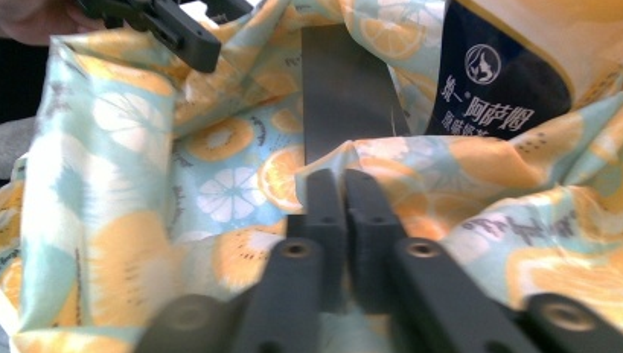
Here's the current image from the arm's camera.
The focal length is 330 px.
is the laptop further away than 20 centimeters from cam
not in the image
